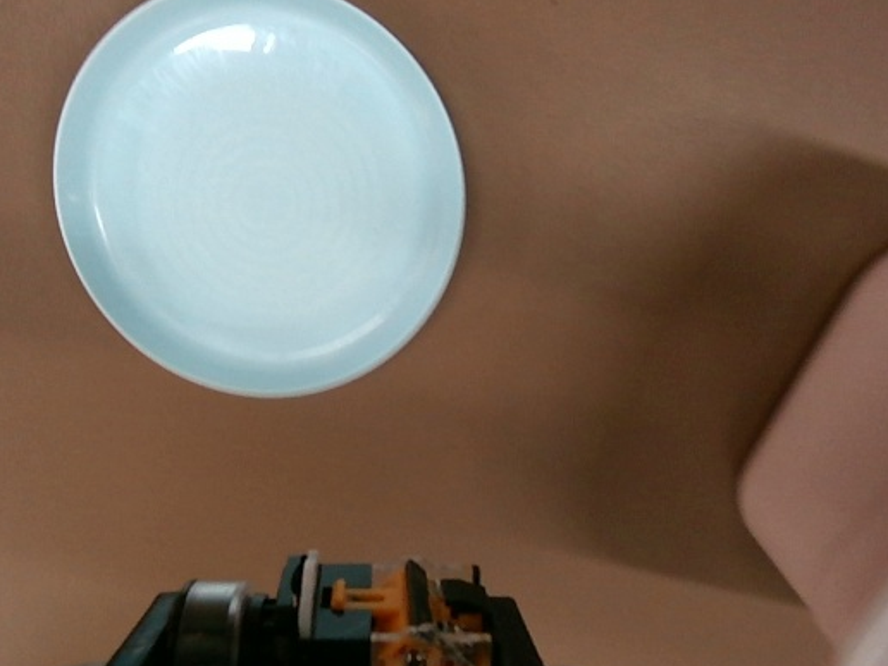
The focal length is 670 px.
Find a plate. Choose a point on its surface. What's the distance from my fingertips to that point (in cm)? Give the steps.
Where the fingertips would meet: at (335, 645), depth ~ 16.4 cm
Plate: at (259, 169), depth ~ 31.1 cm
Forward = object depth - fingertip depth = 31.1 - 16.4 = 14.7 cm
Right of the fingertips ~ -4.5 cm
Down from the fingertips ~ -16.6 cm
Straight-line distance = sqrt(forward**2 + right**2 + down**2) = sqrt(14.7**2 + (-4.5)**2 + (-16.6)**2) = 22.6 cm
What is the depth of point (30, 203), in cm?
31.6
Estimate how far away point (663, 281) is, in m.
0.345
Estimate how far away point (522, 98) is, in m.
0.306
